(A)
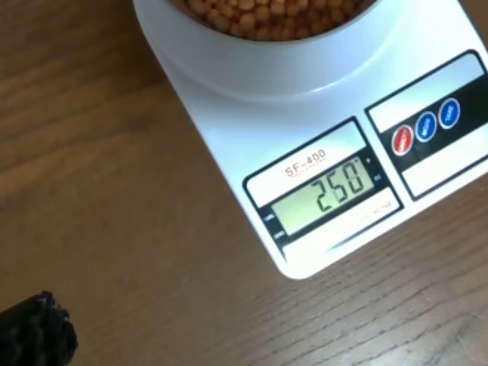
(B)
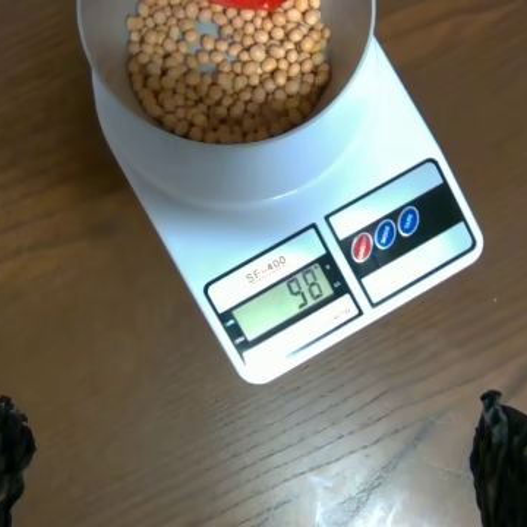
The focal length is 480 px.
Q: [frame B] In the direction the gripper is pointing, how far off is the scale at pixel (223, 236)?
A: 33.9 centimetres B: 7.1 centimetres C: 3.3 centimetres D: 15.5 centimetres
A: D: 15.5 centimetres
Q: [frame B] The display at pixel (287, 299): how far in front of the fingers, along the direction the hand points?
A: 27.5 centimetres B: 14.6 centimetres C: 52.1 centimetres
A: B: 14.6 centimetres
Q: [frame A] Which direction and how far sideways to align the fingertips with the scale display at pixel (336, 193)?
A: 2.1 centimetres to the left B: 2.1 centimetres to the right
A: B: 2.1 centimetres to the right
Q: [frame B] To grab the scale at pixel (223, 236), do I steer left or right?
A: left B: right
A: A: left
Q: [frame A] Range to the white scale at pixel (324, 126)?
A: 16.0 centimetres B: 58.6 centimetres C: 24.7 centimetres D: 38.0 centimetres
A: C: 24.7 centimetres
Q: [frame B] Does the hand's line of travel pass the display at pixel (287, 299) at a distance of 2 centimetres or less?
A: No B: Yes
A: A: No
